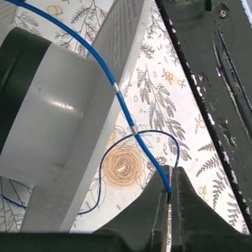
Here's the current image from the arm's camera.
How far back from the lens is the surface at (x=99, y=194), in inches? I'd say 11.9 inches.
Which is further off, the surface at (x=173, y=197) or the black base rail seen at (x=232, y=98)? The black base rail seen at (x=232, y=98) sits farther back.
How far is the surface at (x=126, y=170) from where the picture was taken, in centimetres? 31.7 centimetres or so.
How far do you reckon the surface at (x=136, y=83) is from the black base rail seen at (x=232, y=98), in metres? That's roughly 0.124 metres.
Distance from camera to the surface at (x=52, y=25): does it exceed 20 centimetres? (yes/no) yes
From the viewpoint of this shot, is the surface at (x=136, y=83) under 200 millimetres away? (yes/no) no
